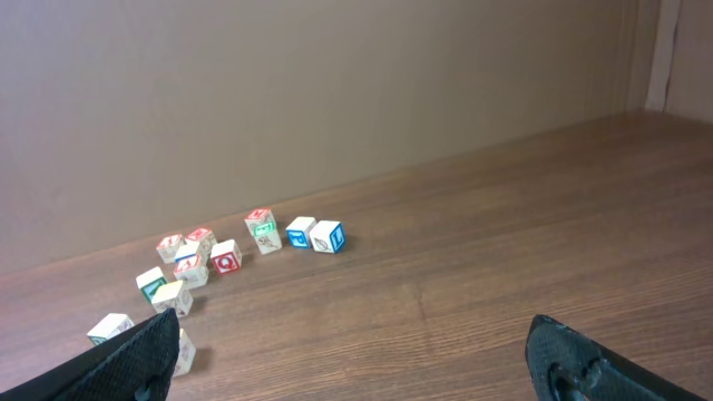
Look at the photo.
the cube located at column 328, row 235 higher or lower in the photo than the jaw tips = Higher.
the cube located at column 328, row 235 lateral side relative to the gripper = Left.
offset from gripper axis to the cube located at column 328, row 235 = Left 3 cm, down 15 cm.
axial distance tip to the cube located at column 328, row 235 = 31 cm.
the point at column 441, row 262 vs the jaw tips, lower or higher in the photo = Higher.
